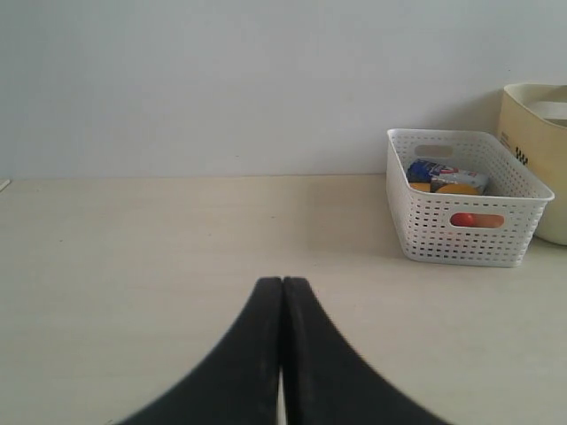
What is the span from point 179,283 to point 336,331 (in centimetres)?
39.9

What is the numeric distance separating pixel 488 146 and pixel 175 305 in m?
0.47

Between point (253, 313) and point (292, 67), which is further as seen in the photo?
point (292, 67)

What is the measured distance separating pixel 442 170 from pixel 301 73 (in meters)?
0.24

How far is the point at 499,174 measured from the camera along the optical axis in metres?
0.56

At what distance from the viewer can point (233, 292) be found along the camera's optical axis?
45.0 cm

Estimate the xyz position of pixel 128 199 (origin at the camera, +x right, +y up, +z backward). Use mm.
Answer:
(-222, -10, -635)

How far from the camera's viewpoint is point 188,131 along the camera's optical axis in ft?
2.18

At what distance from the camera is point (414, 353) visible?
379 millimetres

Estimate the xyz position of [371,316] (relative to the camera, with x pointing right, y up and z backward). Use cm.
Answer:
(8.6, -11.9, -41.9)

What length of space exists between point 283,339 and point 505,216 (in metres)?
0.42

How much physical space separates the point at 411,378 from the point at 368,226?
237 mm

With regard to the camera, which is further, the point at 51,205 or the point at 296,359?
the point at 51,205

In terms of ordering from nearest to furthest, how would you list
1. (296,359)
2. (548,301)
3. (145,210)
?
(296,359) < (548,301) < (145,210)

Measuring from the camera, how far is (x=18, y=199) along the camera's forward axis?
0.64m

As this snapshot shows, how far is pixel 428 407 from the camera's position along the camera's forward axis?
1.090 feet

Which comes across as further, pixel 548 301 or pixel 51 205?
pixel 51 205

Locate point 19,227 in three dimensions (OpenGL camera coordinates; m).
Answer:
(-0.337, -0.045, -0.565)

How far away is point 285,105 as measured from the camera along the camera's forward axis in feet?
2.14

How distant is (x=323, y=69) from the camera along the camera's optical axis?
0.63 meters

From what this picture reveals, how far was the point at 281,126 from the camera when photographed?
2.192 feet

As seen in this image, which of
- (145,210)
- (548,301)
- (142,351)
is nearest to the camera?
(142,351)

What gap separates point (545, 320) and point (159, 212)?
18.33 inches
